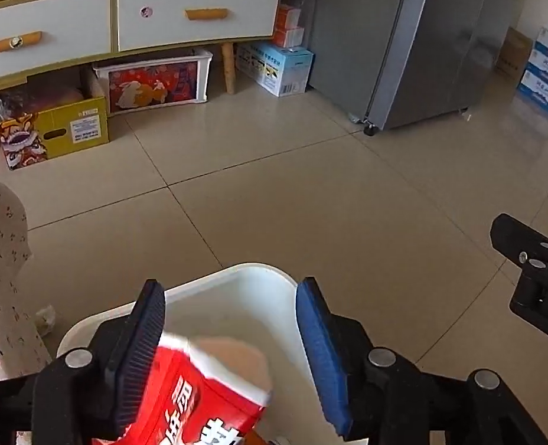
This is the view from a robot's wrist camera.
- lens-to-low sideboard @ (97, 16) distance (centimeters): 65.9
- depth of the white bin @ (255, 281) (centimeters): 34.3
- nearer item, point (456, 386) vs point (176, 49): point (456, 386)
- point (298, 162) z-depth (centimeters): 92.0
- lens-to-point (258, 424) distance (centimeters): 44.2
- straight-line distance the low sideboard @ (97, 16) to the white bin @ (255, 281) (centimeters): 71.9
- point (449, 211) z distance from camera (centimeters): 90.4
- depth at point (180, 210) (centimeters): 73.0
